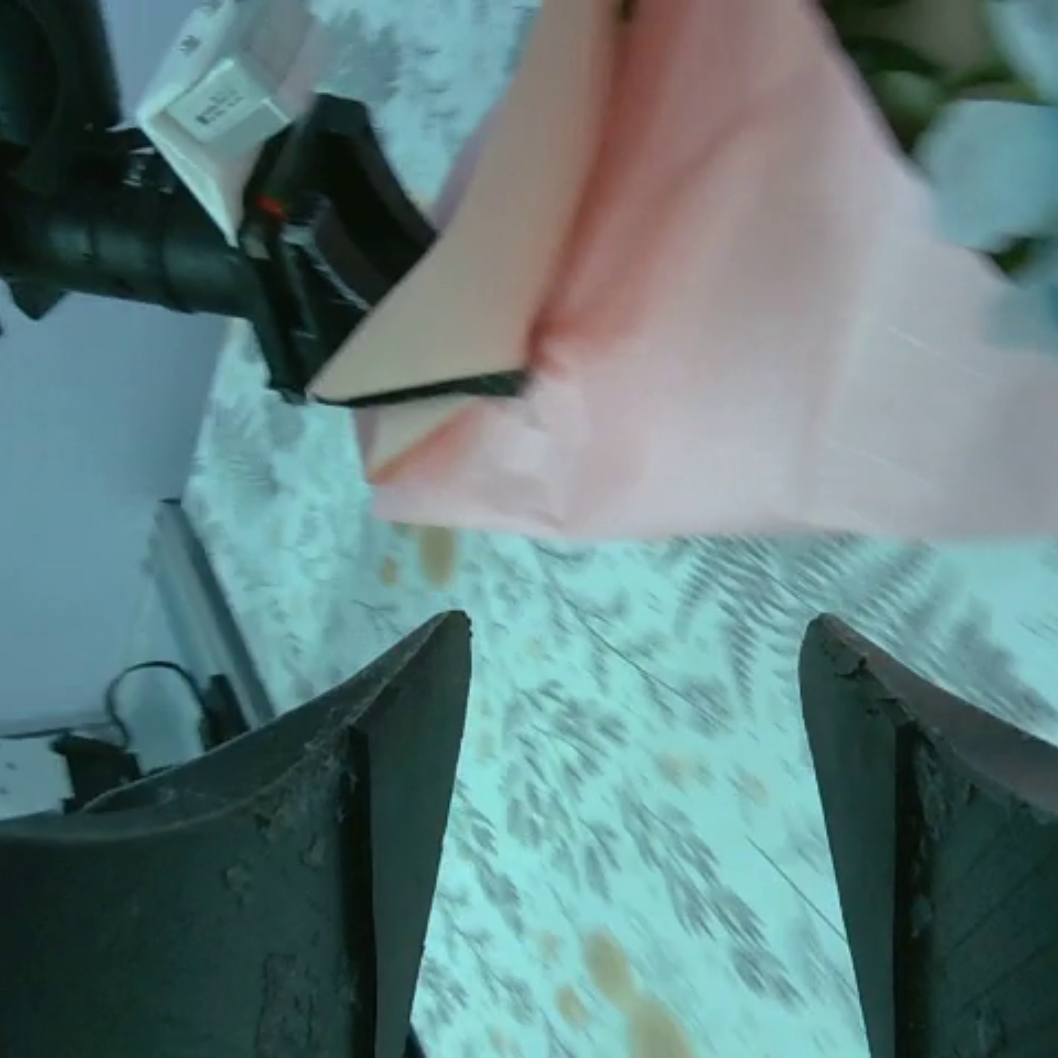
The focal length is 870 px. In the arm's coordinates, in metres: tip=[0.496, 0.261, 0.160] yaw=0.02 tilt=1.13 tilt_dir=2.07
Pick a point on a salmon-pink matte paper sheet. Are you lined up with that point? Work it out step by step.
Salmon-pink matte paper sheet: pixel (688, 236)
Going straight down, the gripper lands at: (972, 606)
Offset right in the image ≈ -0.067 m
Offset up in the image ≈ 0.115 m
Image right, in the arm's axes = (cos(yaw), sin(yaw)) = (cos(0.02), sin(0.02)) = (1.000, 0.020)
Image up, in the arm's axes = (-sin(yaw), cos(yaw)) = (-0.020, 1.000)
Move = offset right * image right + offset up * image up = -0.067 * (1.000, 0.020) + 0.115 * (-0.020, 1.000) = (-0.069, 0.114) m
Goal = tip + move = (0.496, 0.261) + (-0.069, 0.114) = (0.427, 0.375) m
Length of the move = sqrt((-0.069)^2 + 0.114^2) = 0.133 m
Lined up (within 0.02 m)? 0.133 >= 0.02, so no
